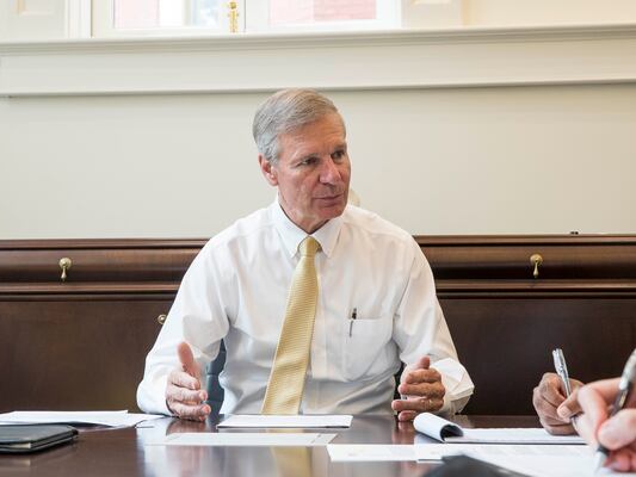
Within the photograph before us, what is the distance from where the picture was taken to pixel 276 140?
2.47 metres

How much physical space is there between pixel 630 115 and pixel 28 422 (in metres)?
2.45

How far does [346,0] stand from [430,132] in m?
0.68

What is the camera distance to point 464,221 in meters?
3.31

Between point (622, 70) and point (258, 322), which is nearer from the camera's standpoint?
point (258, 322)

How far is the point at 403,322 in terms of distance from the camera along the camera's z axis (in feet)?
7.79

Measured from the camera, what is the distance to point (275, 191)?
11.1 ft

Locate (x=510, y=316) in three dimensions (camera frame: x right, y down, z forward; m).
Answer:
(0.58, 0.24, 2.72)

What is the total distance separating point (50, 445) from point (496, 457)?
68 centimetres

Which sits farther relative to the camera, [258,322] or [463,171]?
[463,171]

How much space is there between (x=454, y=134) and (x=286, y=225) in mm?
1111

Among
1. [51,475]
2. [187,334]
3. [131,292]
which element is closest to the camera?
[51,475]

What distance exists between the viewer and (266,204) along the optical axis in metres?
3.37

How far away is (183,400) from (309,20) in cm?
210

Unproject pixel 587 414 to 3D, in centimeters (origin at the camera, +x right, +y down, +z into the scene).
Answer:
(32, 21, 109)

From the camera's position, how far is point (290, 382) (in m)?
2.20

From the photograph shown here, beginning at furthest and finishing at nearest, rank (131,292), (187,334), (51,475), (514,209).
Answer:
(514,209)
(131,292)
(187,334)
(51,475)

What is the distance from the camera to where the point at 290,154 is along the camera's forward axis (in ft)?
8.03

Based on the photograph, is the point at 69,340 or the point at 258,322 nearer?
the point at 258,322

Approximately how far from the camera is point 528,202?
3.30 metres

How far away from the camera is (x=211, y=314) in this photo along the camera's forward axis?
2.35m

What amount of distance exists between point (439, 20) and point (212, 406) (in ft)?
5.64

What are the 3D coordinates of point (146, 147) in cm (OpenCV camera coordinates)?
(-66, -35, 344)
